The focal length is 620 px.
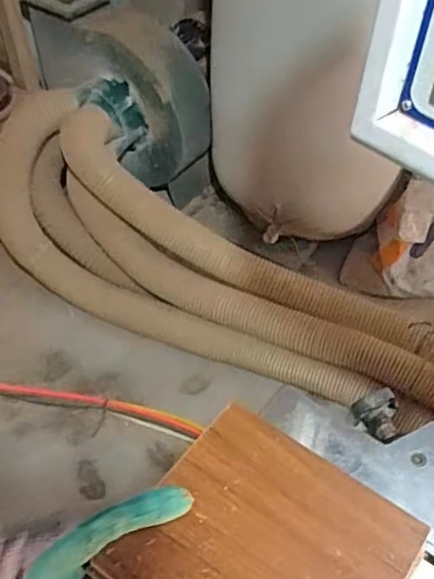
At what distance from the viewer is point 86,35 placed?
6.568 ft

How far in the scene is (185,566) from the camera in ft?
1.381

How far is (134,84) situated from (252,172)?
462mm

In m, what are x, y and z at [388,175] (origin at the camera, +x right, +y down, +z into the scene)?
(0.522, -0.347, 1.871)

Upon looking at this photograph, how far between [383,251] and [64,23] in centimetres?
122.8

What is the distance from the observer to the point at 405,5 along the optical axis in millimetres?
415

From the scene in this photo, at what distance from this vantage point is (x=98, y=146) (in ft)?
6.262

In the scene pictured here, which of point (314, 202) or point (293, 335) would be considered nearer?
point (293, 335)

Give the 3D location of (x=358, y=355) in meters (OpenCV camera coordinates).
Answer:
(0.388, 0.181, 1.667)

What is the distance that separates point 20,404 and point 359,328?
3.123 feet

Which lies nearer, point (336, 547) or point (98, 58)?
point (336, 547)

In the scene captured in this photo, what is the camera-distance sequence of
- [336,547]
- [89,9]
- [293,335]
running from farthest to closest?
1. [89,9]
2. [293,335]
3. [336,547]

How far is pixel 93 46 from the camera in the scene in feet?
6.589

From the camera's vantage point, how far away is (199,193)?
2.322 metres

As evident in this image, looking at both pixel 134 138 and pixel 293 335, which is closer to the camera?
pixel 293 335

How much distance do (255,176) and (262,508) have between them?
69.84 inches

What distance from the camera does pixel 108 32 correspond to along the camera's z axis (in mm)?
1937

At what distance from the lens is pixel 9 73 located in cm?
218.9

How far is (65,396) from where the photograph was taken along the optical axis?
5.795 ft

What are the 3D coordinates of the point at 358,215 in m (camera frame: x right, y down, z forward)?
(0.461, -0.238, 1.989)

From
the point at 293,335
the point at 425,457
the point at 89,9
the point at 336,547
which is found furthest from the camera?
the point at 89,9

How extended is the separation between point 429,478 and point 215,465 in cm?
18.9

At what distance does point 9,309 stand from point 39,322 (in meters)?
0.107
